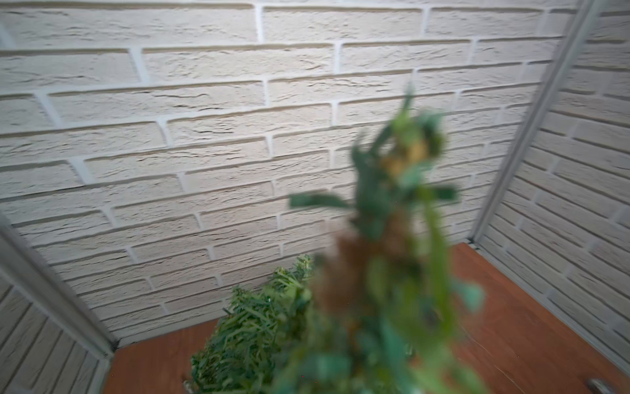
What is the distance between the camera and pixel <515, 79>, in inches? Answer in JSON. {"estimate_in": 21.9}
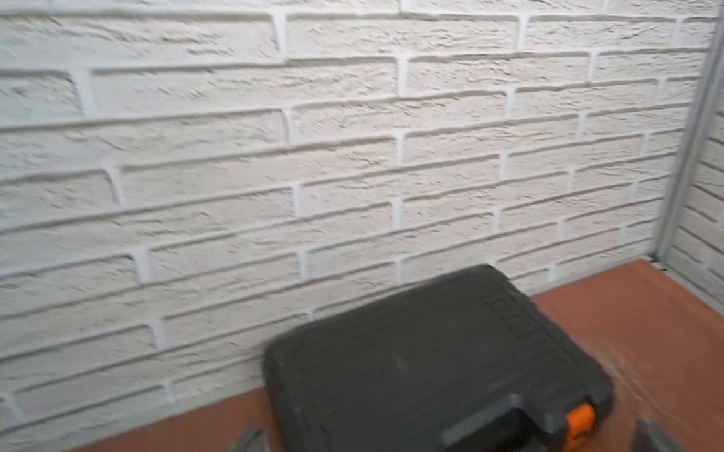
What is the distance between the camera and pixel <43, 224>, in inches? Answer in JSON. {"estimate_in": 19.8}
